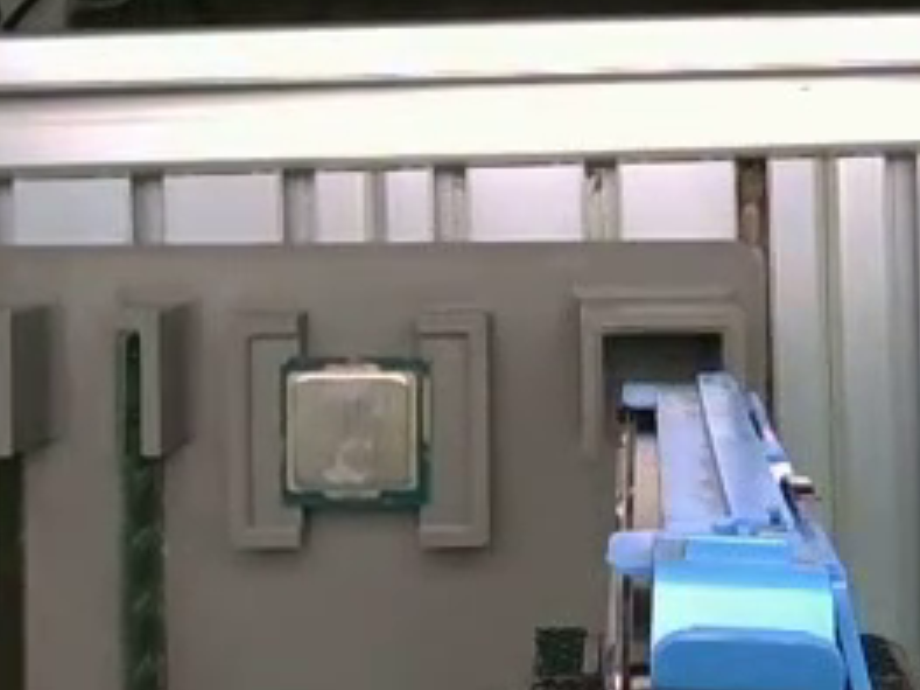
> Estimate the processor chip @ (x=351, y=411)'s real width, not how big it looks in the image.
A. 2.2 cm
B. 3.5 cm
B.
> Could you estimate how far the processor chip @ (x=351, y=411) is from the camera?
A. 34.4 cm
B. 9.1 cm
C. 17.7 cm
A.
